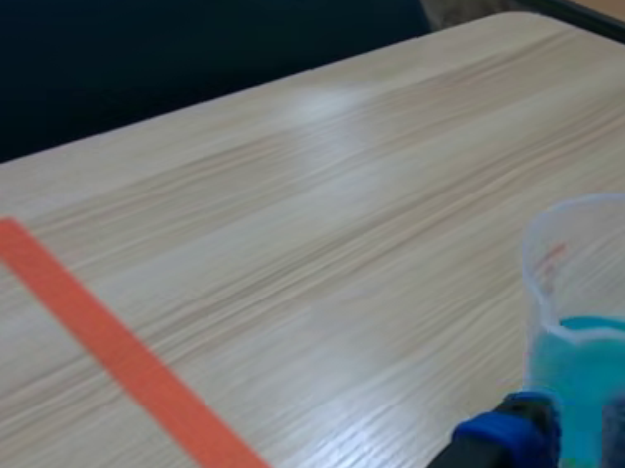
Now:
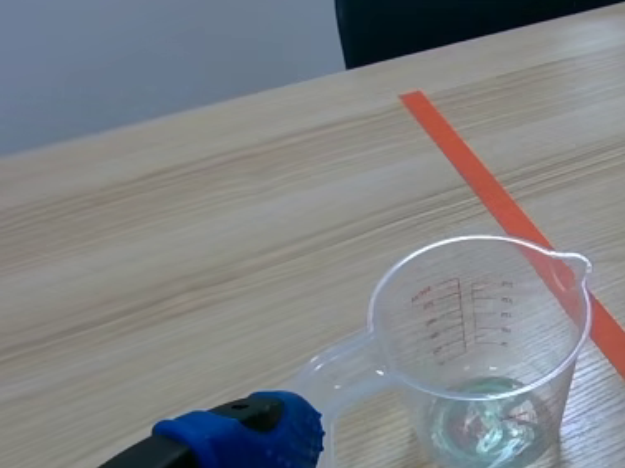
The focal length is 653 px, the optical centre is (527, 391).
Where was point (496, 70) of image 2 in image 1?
[132, 175]
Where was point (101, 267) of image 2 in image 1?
out of view
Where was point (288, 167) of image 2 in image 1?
out of view
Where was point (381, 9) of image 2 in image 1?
out of view
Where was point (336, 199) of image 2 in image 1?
out of view
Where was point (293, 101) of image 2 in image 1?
out of view
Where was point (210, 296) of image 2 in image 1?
out of view
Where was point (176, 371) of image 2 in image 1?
out of view
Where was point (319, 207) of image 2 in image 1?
out of view
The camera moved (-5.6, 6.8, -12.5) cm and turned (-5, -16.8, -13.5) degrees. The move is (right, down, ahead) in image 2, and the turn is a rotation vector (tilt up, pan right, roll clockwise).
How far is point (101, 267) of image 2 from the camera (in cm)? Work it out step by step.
In image 1: out of view, so can't triangulate
Depth ≈ 43.0 cm
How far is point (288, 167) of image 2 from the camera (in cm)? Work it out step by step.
In image 1: out of view, so can't triangulate
Depth ≈ 49.2 cm
